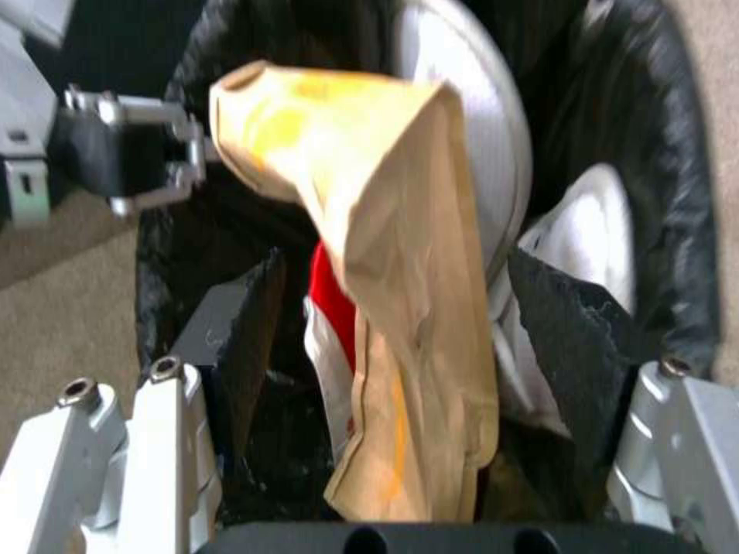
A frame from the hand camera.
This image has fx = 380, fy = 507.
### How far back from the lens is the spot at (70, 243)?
66.2 centimetres

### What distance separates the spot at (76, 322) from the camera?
61.6 centimetres

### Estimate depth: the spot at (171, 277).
22.9 centimetres

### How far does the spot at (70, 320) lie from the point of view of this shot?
61.7 centimetres

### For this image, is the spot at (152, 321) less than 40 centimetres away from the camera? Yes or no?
Yes

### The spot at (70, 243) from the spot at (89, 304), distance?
10.8 centimetres

